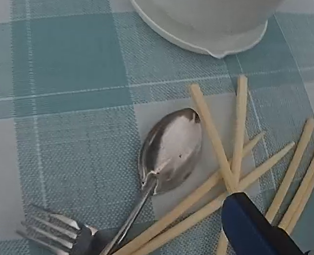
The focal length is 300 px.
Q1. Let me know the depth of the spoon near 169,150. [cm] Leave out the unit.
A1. 17.2

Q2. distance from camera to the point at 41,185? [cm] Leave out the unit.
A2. 15.2

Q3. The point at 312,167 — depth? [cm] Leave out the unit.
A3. 19.9

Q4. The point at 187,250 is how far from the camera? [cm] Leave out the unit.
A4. 16.3

